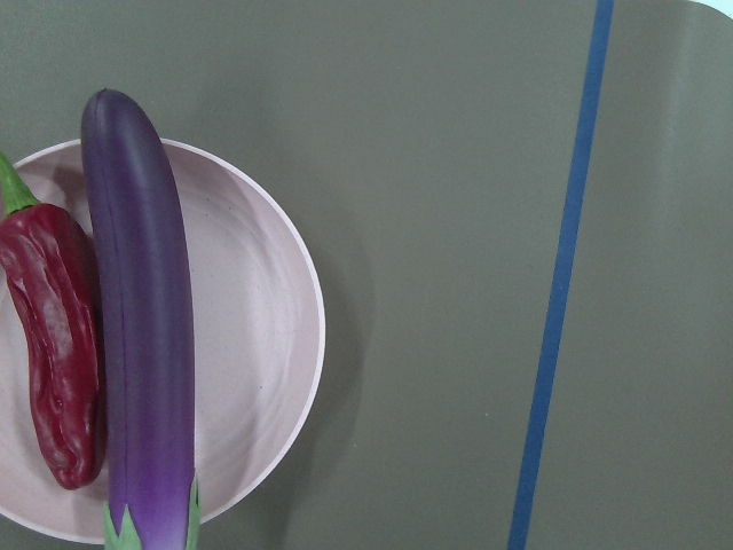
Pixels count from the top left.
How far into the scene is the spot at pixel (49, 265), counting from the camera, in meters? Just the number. 0.247
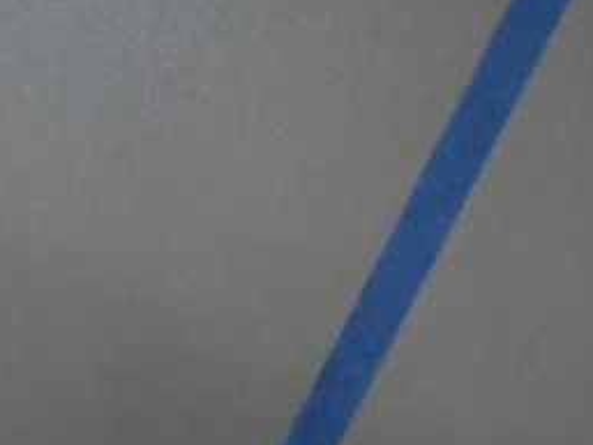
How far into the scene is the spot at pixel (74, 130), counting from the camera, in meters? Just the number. 0.218
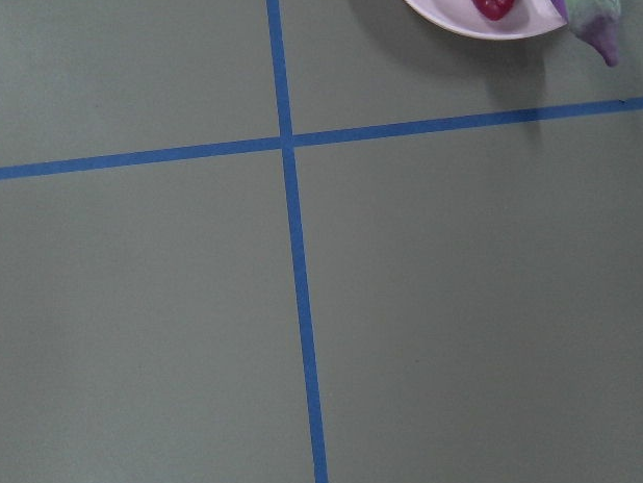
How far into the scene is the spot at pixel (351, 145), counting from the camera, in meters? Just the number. 0.387
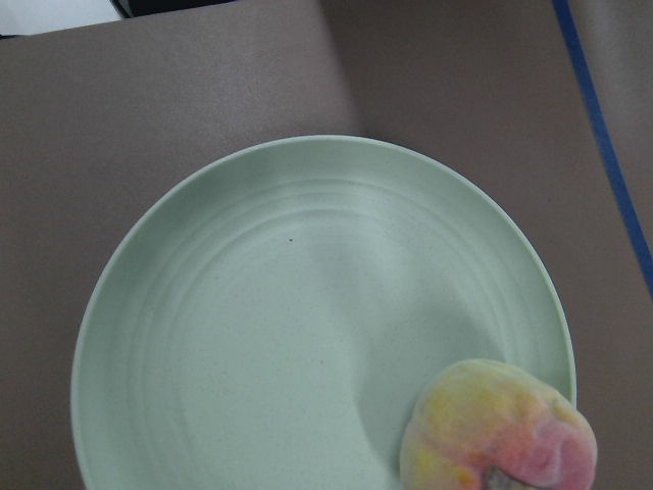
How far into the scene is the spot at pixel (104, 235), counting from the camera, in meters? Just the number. 0.235
